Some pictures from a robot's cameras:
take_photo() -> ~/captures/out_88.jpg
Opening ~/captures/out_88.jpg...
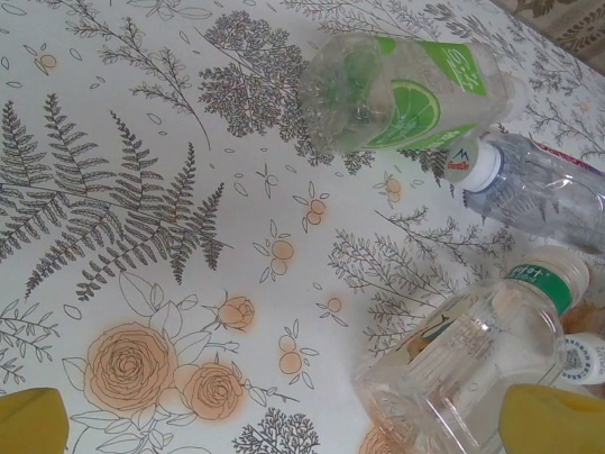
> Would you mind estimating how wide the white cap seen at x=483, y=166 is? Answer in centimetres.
3.3 cm
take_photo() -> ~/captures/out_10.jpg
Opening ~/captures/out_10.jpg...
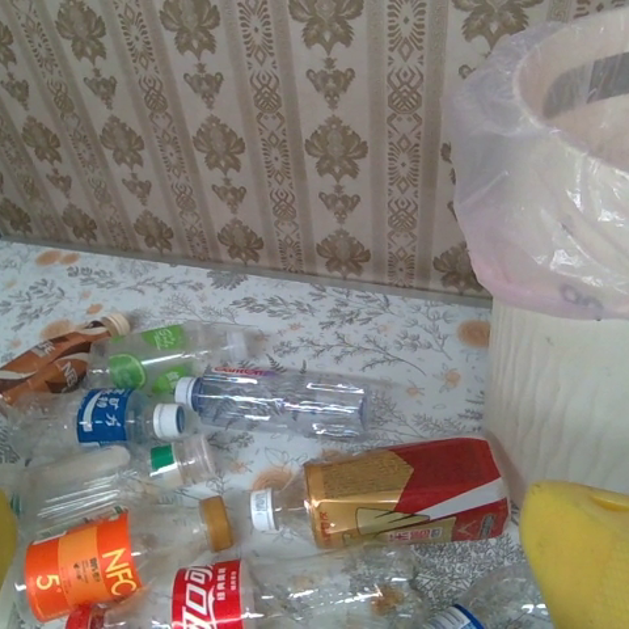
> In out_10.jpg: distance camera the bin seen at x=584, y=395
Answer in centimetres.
26.5 cm
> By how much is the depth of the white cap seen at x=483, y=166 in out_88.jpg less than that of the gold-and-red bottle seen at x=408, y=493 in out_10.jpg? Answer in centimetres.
8.7 cm
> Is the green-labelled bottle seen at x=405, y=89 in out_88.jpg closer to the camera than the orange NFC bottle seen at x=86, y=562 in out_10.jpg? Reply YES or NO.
YES
